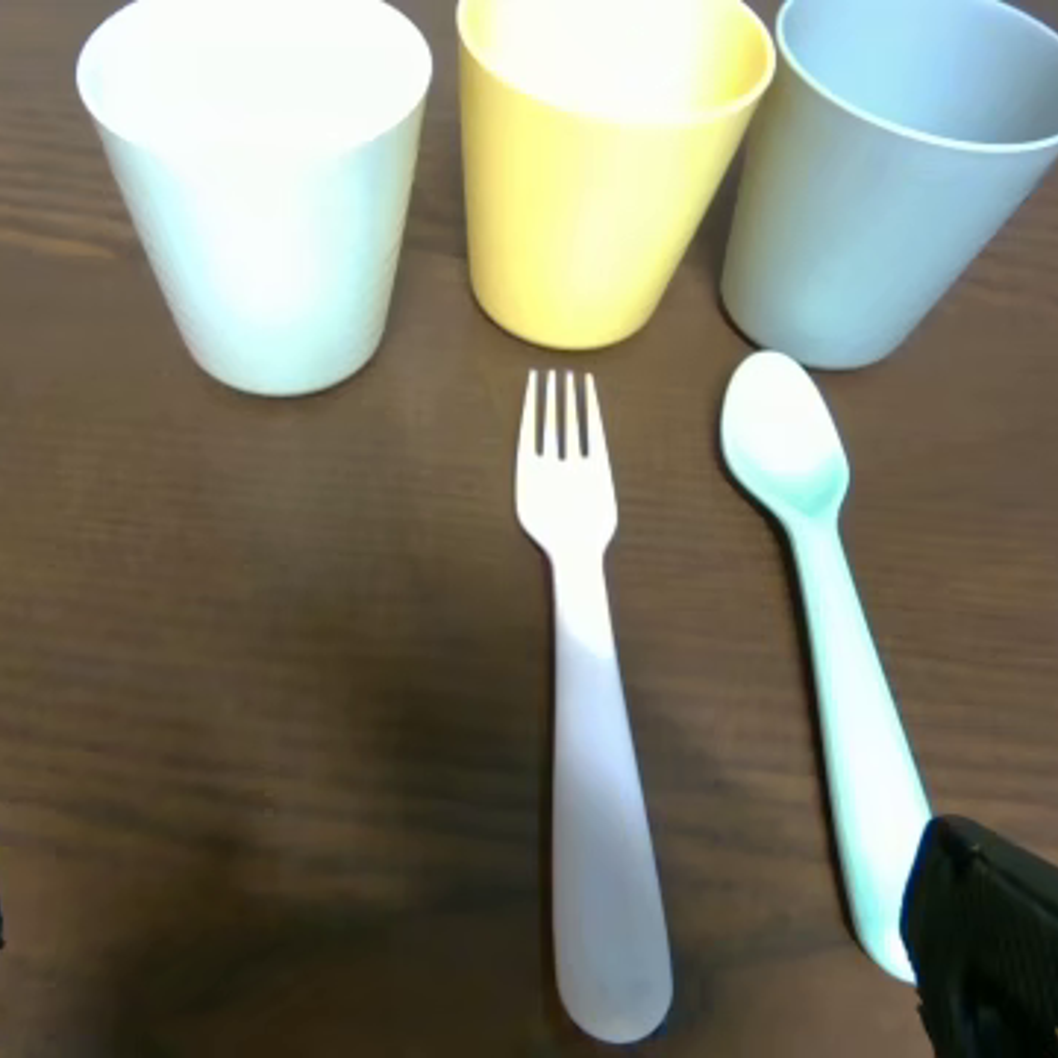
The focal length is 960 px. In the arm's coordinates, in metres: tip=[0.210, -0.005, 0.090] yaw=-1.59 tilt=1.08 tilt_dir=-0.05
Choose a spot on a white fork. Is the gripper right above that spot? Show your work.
White fork: at (603, 883)
Where the gripper would land: (397, 1029)
Offset right in the image ~ 0.040 m
Offset up in the image ~ 0.027 m
Image right, in the arm's axes = (cos(yaw), sin(yaw)) = (cos(-1.59), sin(-1.59)) = (-0.019, -1.000)
Image up, in the arm's axes = (-sin(yaw), cos(yaw)) = (1.000, -0.019)
Move = offset right * image right + offset up * image up = 0.040 * (-0.019, -1.000) + 0.027 * (1.000, -0.019) = (0.026, -0.041) m
New position = tip + move = (0.210, -0.005) + (0.026, -0.041) = (0.236, -0.046) m
Length of the move = sqrt(0.026**2 + (-0.041)**2) = 0.049 m
Lined up (within 0.02 m)? 0.049 >= 0.02, so no
